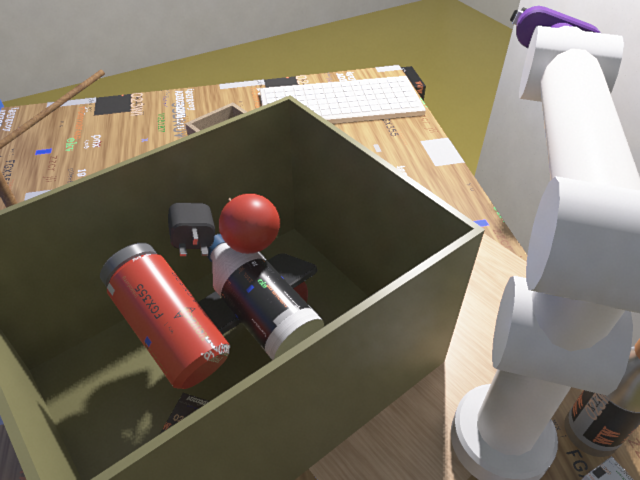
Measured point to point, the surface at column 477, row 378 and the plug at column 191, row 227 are 14.6in apart.
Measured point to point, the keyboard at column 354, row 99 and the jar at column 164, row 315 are 26.3in apart.
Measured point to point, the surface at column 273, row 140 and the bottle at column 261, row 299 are 9.1in apart.
